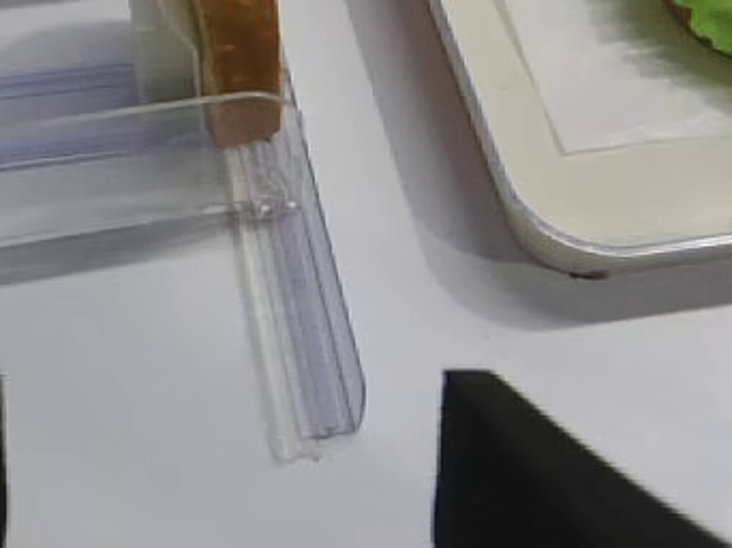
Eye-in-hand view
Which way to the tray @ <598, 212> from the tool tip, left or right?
right
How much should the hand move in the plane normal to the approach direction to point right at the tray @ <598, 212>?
right by 11.4cm, down by 4.7cm
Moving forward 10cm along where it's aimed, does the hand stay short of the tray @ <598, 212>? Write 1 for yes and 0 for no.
1
